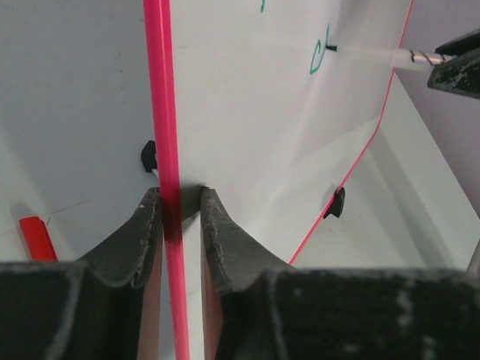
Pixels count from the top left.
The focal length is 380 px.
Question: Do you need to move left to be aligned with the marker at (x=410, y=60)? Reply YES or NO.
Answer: NO

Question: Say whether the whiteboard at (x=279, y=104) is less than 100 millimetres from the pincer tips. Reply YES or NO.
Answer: YES

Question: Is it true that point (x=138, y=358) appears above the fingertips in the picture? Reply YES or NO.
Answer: NO

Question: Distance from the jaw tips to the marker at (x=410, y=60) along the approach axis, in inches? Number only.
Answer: 3.4

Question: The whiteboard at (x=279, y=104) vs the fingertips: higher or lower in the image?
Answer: higher

